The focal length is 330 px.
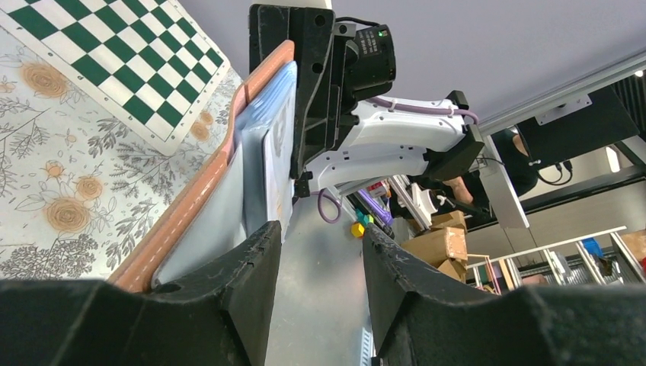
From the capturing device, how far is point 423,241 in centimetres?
343.0

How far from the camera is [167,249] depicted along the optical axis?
0.287ft

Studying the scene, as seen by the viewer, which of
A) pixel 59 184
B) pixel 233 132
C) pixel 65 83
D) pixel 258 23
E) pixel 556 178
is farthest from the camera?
pixel 556 178

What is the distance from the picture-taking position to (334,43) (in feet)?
0.833

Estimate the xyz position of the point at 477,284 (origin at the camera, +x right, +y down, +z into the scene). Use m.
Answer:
(1.877, 1.197, 4.001)

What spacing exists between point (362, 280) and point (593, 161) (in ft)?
15.111

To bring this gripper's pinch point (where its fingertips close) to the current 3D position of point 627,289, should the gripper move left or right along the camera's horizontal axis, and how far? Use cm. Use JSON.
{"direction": "right", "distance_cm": 3.4}

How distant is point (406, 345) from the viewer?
0.065m

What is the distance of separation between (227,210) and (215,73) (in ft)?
2.071

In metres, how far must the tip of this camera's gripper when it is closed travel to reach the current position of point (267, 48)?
0.137

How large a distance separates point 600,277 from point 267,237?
4507mm

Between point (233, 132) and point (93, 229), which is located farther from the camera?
point (93, 229)

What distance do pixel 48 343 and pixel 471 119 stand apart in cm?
54.0

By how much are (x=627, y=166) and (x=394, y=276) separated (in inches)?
212.09

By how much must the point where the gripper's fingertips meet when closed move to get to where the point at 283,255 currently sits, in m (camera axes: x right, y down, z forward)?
(-0.077, 0.114, 0.487)

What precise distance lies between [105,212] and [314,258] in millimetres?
423

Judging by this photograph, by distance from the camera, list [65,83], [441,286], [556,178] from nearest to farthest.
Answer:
[441,286] < [65,83] < [556,178]

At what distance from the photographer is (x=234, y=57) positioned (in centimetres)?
74.5

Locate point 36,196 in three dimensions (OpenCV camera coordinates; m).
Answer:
(-0.303, 0.010, 0.340)

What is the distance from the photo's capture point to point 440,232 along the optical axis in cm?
335.6

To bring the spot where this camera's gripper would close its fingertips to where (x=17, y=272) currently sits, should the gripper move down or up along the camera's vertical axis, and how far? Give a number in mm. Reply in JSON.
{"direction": "down", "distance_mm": 62}

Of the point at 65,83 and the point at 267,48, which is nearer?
the point at 267,48

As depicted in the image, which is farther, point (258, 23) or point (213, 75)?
point (213, 75)

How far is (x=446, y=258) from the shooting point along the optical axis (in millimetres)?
3145

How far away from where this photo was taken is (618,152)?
13.434 ft

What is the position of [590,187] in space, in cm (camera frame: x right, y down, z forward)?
(329.1, 0.8, 401.4)
